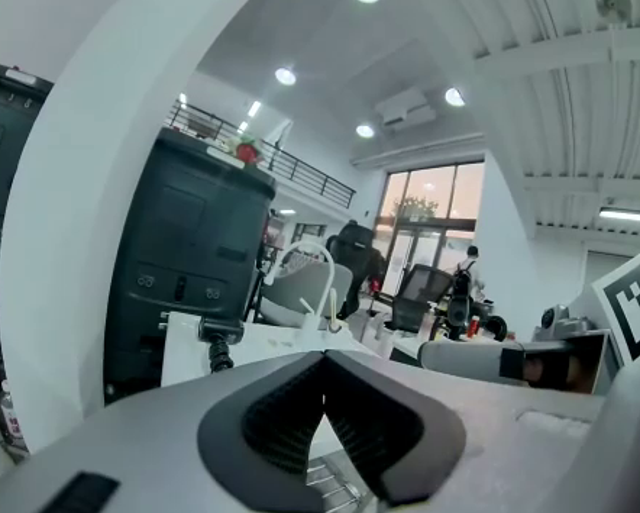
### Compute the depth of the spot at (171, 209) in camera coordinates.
0.62 metres

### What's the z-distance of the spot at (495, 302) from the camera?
3.72 metres

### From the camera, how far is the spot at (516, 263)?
3.51 metres

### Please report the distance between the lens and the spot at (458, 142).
4.63 metres

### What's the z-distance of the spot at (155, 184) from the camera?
0.58 metres

